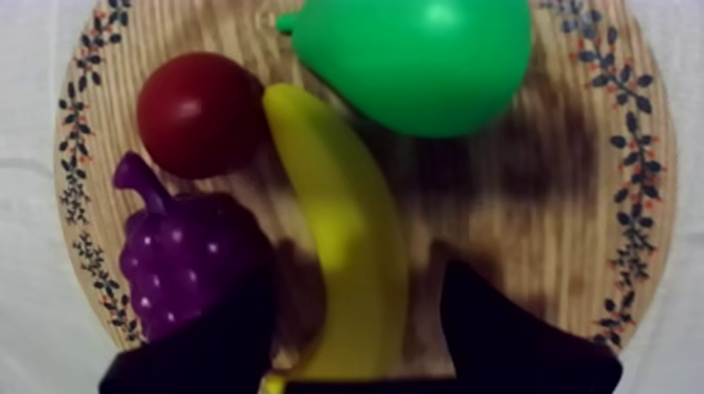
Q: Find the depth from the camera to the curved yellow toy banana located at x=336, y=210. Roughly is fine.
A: about 14 cm
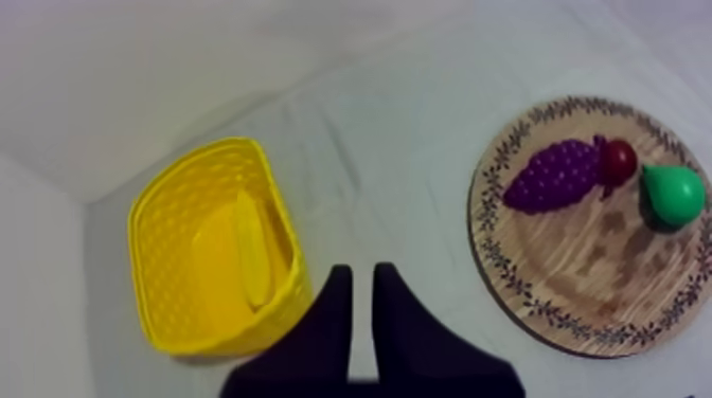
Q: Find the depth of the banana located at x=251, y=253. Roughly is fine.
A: about 50 cm
